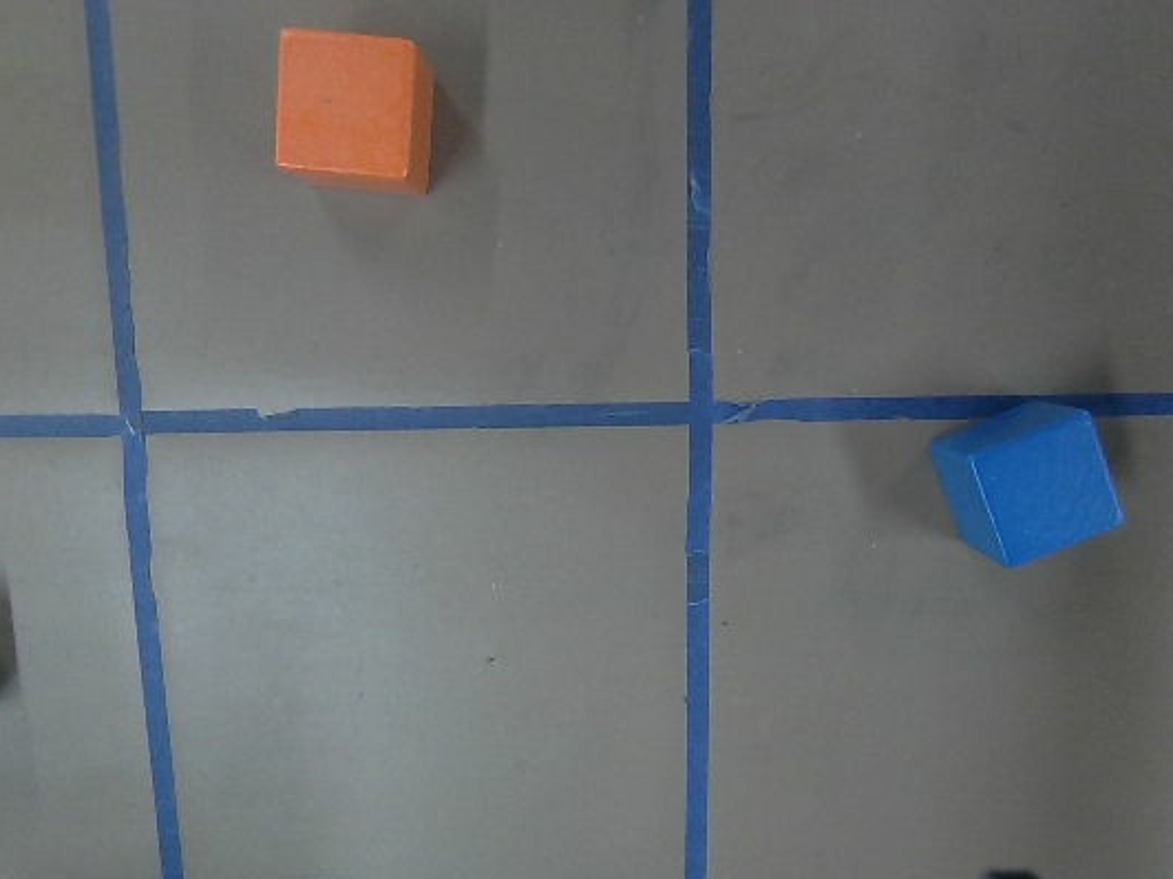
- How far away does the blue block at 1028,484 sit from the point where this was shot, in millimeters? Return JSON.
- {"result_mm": 394}
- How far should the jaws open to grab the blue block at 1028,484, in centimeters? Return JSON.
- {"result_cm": 6.2}
